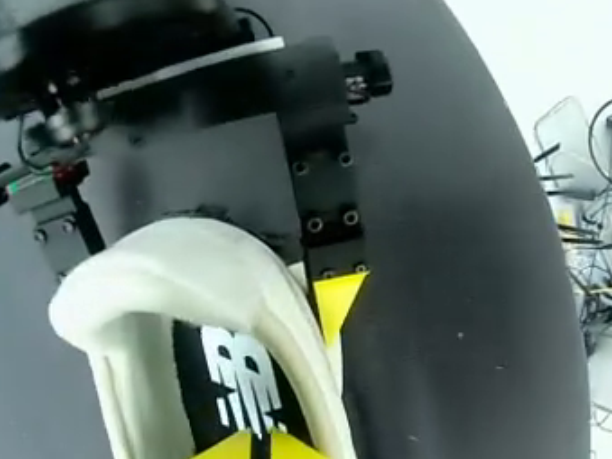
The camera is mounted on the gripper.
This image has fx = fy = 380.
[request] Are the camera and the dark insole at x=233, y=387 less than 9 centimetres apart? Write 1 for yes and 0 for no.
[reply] 0
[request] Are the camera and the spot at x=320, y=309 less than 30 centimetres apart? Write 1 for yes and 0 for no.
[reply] 1
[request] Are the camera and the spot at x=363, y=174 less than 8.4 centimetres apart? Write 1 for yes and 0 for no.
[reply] 0
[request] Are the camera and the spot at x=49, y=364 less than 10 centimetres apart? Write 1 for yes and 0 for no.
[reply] 0
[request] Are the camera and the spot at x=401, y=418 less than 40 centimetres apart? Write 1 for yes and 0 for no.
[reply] 1
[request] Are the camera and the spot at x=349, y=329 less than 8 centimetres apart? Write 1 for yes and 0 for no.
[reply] 0
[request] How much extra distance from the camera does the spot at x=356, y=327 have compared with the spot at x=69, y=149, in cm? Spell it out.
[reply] Seven centimetres.
